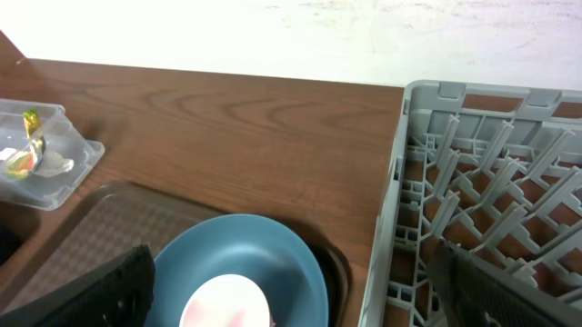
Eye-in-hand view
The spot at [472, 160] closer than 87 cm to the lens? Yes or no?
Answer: yes
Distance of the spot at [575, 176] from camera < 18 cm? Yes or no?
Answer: no
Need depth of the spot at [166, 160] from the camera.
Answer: 49.2 cm
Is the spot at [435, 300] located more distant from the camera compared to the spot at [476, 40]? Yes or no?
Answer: no
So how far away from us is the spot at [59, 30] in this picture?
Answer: 70.7 cm
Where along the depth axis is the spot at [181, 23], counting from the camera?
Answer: 56.8 cm
